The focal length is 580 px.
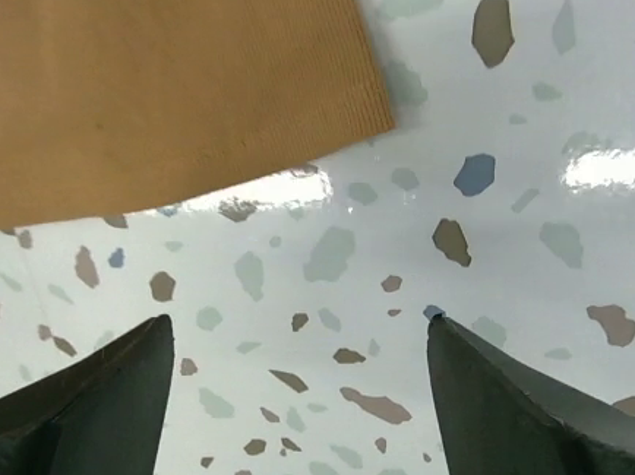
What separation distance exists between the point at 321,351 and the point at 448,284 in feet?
0.205

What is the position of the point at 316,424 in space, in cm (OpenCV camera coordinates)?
(0.0, 8.5, 25.7)

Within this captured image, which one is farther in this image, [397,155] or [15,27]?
[15,27]

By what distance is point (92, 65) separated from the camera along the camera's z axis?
0.709ft

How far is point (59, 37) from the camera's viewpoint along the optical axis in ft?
0.710

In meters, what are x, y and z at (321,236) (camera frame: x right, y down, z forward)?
(0.001, 0.000, 0.221)

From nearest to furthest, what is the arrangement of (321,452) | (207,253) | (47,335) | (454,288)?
1. (454,288)
2. (207,253)
3. (321,452)
4. (47,335)

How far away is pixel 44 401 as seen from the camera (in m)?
0.087

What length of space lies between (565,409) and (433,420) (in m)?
0.162

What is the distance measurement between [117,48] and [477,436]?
0.595 feet

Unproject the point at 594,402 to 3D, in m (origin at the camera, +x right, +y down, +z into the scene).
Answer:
(0.044, 0.026, 0.090)

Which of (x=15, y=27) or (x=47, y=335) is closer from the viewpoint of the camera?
(x=15, y=27)

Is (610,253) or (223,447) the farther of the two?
(223,447)

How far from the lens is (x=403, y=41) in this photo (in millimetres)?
187

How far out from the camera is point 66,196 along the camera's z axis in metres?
0.248

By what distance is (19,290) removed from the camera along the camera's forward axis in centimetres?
27.9

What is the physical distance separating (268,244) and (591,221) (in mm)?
117

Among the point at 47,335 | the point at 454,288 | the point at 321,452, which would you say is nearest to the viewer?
the point at 454,288

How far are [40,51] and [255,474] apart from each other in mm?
212

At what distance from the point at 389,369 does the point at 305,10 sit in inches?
5.49

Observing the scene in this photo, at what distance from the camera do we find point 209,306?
0.249m

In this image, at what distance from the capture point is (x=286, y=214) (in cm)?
22.2

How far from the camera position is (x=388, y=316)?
0.741ft
